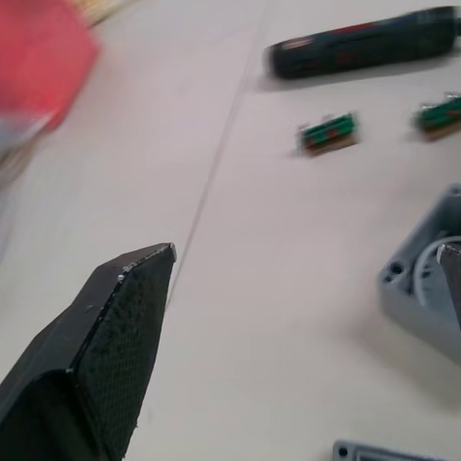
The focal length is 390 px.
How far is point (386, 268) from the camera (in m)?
0.201
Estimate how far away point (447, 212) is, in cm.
21.3
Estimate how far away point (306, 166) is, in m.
0.307
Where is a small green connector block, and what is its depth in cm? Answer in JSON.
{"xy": [334, 134], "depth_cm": 30.4}
